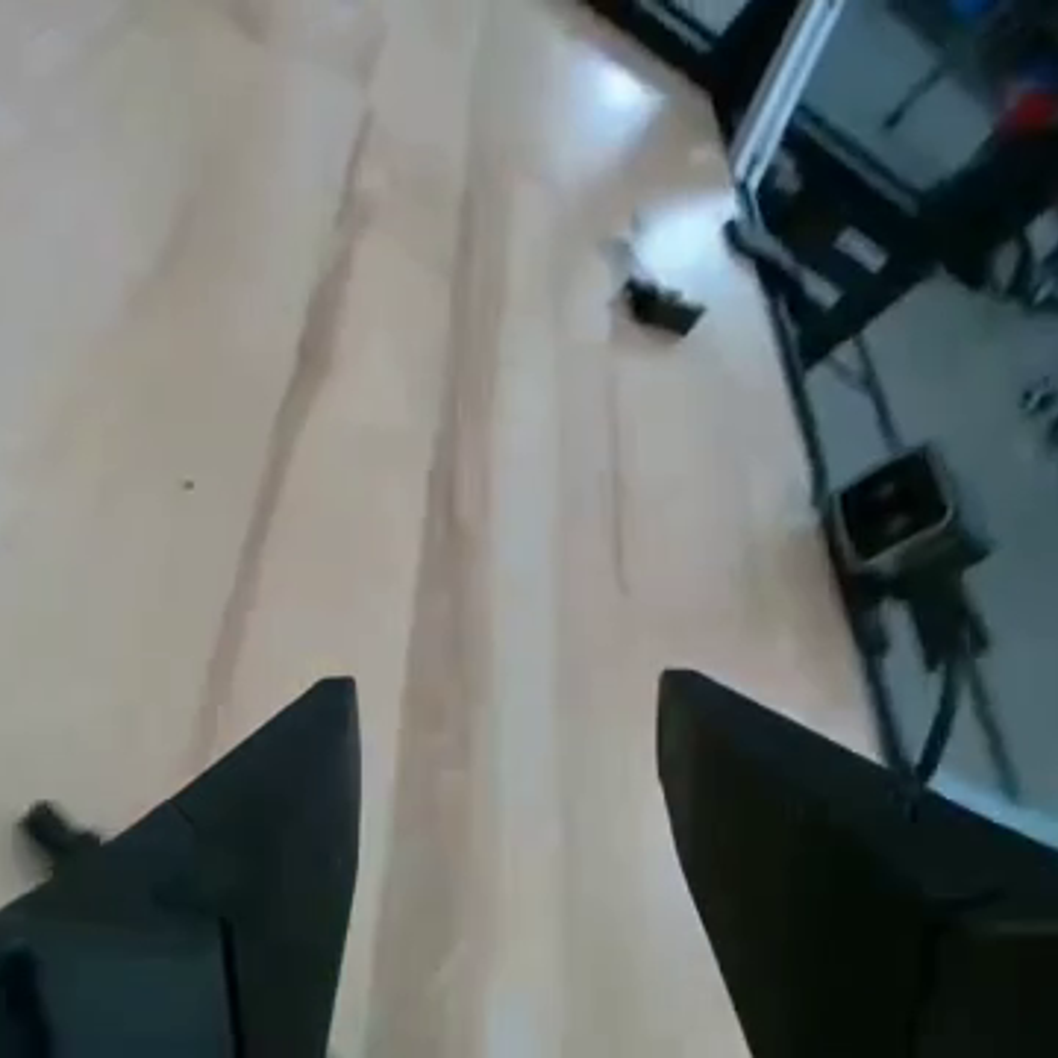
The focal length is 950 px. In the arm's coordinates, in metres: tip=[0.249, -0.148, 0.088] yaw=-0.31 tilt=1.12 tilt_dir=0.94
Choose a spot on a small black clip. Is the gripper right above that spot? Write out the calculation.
Small black clip: pixel (659, 304)
Going straight down, the gripper lands at: (176, 922)
Gap right in the image ≈ 0.165 m
Gap up in the image ≈ 0.278 m
Image right, in the arm's axes = (cos(yaw), sin(yaw)) = (cos(-0.31), sin(-0.31)) = (0.952, -0.305)
Image up, in the arm's axes = (-sin(yaw), cos(yaw)) = (0.305, 0.952)
Move = gap right × image right + gap up × image up = 0.165 × (0.952, -0.305) + 0.278 × (0.305, 0.952) = (0.242, 0.214) m
Goal = tip + move = (0.249, -0.148) + (0.242, 0.214) = (0.491, 0.066) m
Length of the move = √(0.242² + 0.214²) = 0.323 m
Lined up (within 0.02 m)? 0.323 ≥ 0.02, so no
